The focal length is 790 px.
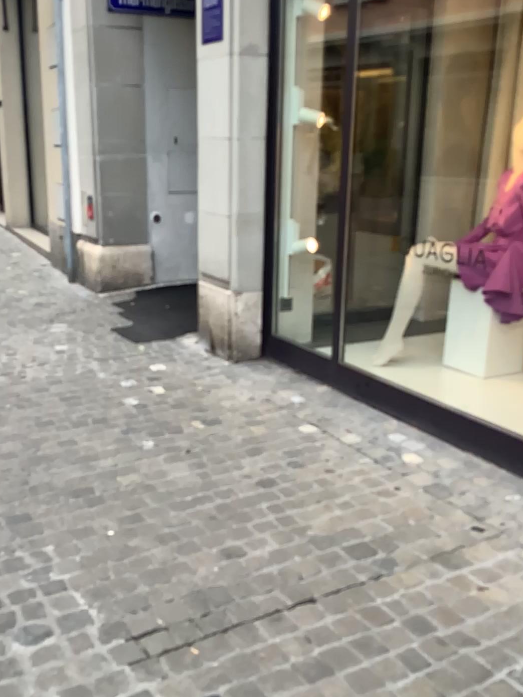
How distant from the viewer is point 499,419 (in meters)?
3.59

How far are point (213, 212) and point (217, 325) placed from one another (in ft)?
2.24

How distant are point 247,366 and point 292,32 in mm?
1946

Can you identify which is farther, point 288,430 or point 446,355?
point 446,355

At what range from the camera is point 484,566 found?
2.58 metres

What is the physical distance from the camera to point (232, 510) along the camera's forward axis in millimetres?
2966

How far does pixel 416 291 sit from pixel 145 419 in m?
1.69

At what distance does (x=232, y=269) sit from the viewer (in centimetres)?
471

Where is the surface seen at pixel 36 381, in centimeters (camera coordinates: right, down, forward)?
(-127, 19, 443)

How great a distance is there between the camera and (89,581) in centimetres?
249

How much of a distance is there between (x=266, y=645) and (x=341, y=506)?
0.89 meters

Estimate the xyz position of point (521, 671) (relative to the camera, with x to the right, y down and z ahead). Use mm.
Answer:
(675, 839, 2090)

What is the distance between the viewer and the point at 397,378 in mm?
4121

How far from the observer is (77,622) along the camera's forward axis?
7.48ft

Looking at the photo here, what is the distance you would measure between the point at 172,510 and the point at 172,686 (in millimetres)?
991

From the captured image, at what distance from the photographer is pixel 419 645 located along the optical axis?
2191mm

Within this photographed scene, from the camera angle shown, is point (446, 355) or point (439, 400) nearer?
point (439, 400)

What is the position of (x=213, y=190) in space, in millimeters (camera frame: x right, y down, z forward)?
(-283, -929, 4636)

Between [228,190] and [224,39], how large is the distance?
2.69 feet

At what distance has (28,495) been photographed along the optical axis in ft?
10.2
